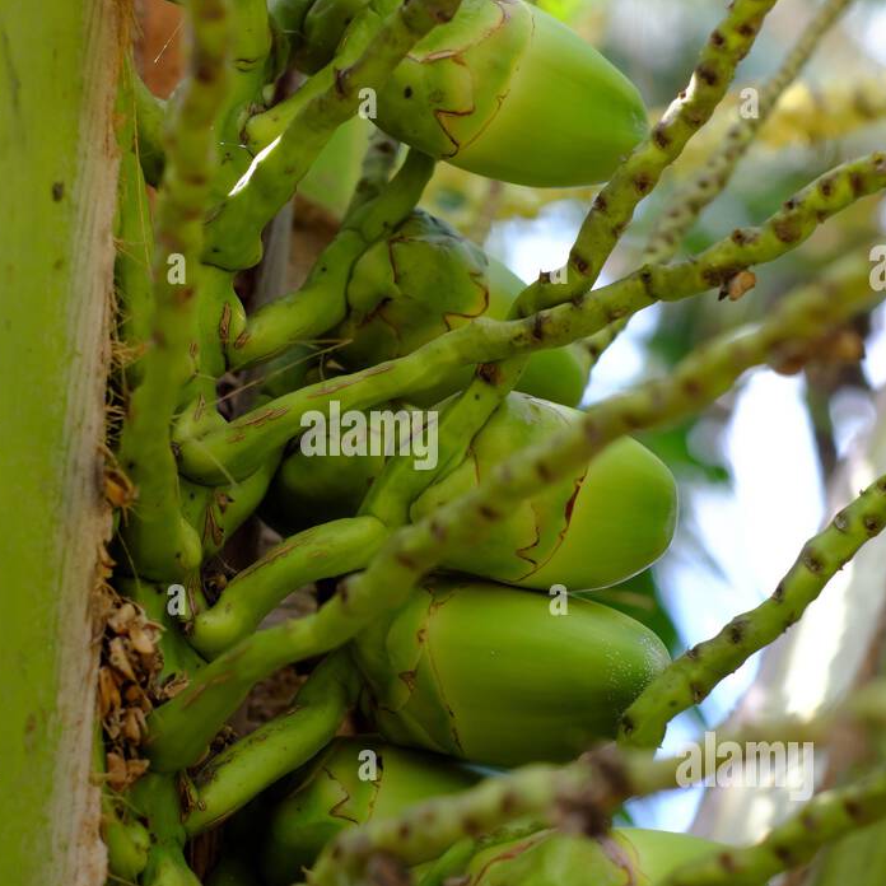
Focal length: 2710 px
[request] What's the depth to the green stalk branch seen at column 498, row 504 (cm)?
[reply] 95.9
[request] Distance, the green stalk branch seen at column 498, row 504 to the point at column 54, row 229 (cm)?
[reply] 26.3
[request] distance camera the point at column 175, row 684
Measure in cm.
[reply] 113.2
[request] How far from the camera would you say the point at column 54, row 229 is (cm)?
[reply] 111.9
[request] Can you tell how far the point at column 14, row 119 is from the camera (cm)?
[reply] 111.1
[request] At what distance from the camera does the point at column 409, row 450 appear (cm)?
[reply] 118.5
